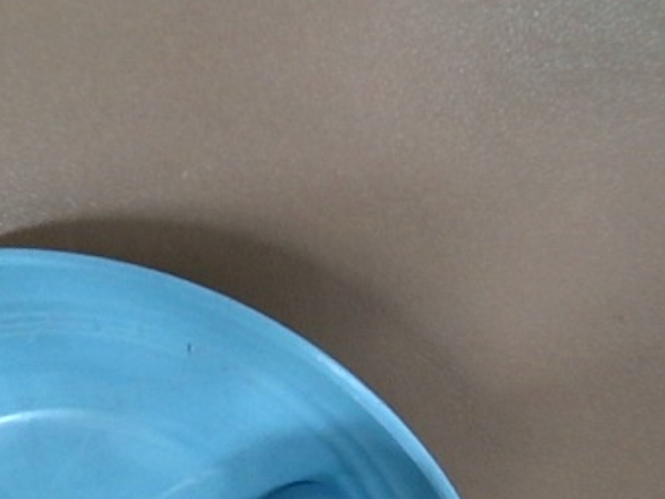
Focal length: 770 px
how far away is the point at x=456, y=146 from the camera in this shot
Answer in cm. 16.4cm
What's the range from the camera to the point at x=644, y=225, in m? 0.165m
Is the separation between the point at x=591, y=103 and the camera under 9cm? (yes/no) no
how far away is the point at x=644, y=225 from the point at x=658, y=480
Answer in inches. 2.4in
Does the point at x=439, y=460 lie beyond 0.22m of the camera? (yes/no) no
